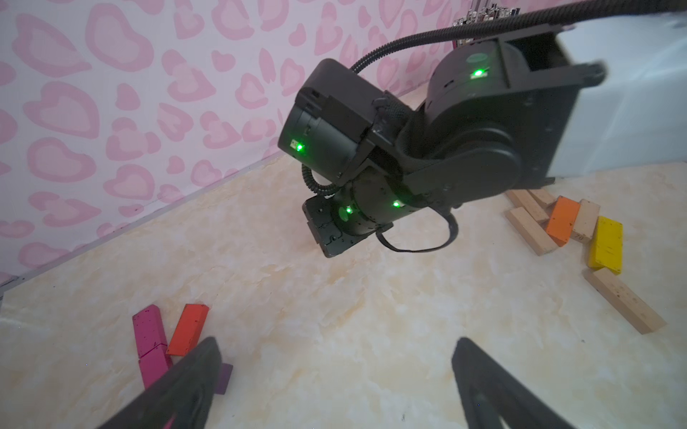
> Which direction, right or left, would a camera pan that heads toward the purple block at (149,329)?
Left
> To close the gap between the wood block at (540,242) and the purple block at (149,329) by moving only the purple block at (149,329), which way should the arm slide it in the image, right or left?
Right
> If the wood block at (540,242) were pushed a little toward the right edge of the frame, would it get farther from the centre?
Yes
